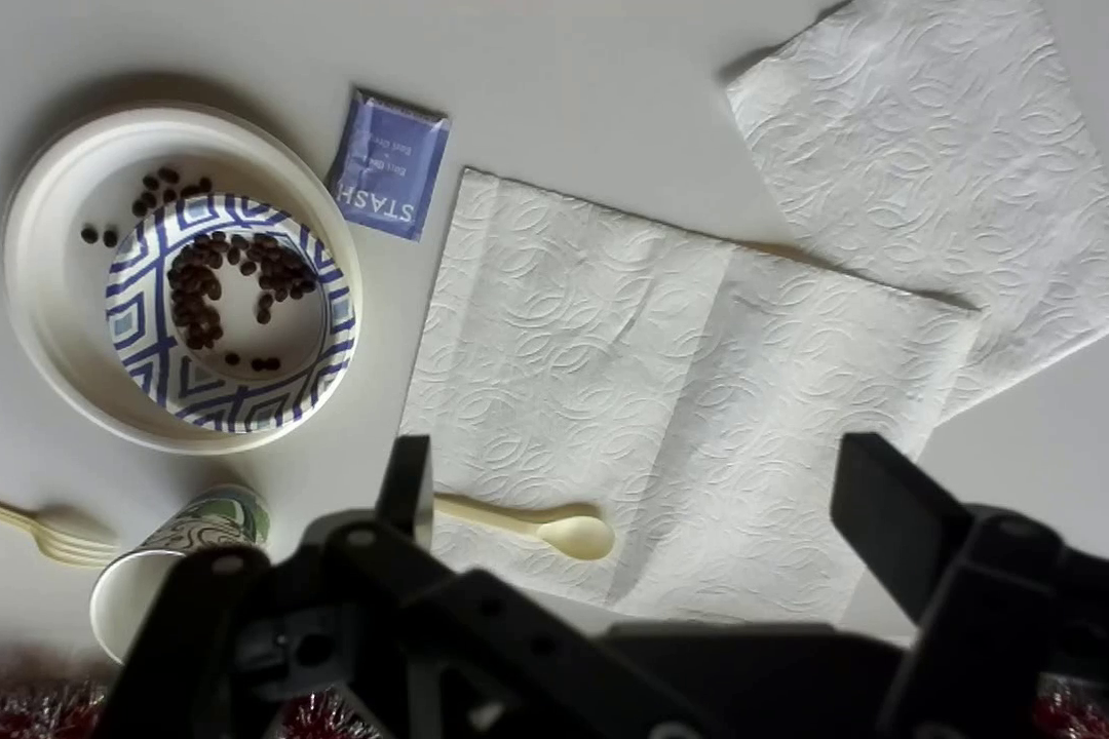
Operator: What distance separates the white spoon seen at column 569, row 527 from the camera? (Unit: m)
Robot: ~0.537m
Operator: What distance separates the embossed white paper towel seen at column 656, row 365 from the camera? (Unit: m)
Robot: ~0.504m
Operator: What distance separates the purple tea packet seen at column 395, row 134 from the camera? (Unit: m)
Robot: ~0.462m
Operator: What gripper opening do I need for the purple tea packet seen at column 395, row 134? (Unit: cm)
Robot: ~6.1cm
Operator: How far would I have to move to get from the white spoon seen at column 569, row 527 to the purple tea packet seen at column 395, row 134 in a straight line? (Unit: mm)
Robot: ~290mm
